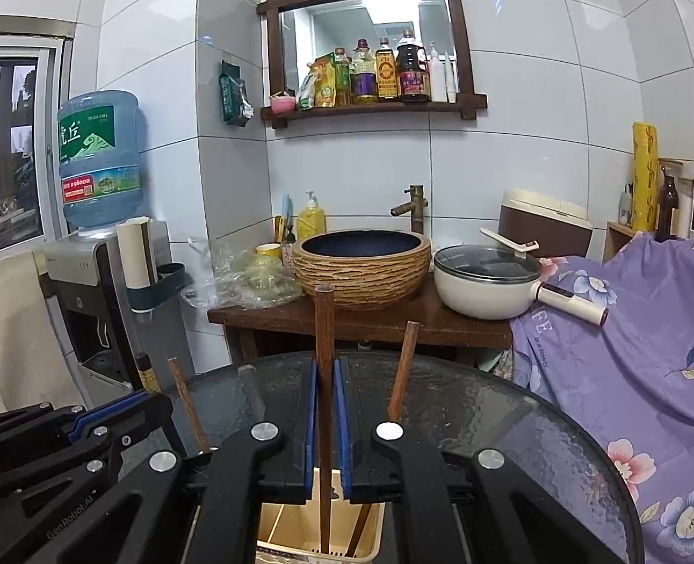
camera-to-spot at 84,446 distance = 8.9 cm
extra depth of the spot at 410,345 over the spot at 195,474 = 14.2 cm
the spot at 125,147 compared to the spot at 349,494, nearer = the spot at 349,494
the spot at 157,244 z distance from camera = 86.7 cm
distance camera to the spot at 426,498 = 5.7 cm
3D distance between the spot at 426,498 and the spot at 410,345 = 15.2 cm
